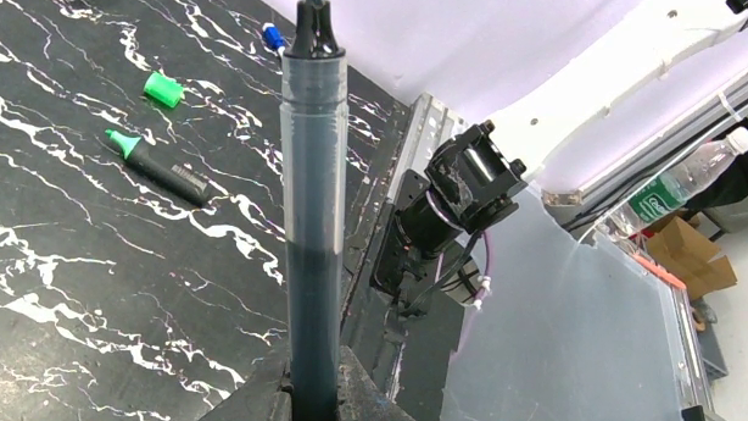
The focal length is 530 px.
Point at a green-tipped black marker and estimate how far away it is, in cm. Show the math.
Position in the image: (178, 181)
Edges: (106, 132), (207, 201)
Size in pixels = sqrt((207 - 106)^2 + (201 - 132)^2) = 122 px
Real size: about 10.0 cm
Depth = focal length * real size / size in pixels = 530 * 10.0 / 122 = 43.4 cm
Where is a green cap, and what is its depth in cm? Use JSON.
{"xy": [165, 89], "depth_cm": 49.8}
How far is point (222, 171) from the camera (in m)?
0.499
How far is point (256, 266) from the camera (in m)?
0.464
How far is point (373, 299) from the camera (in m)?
0.518
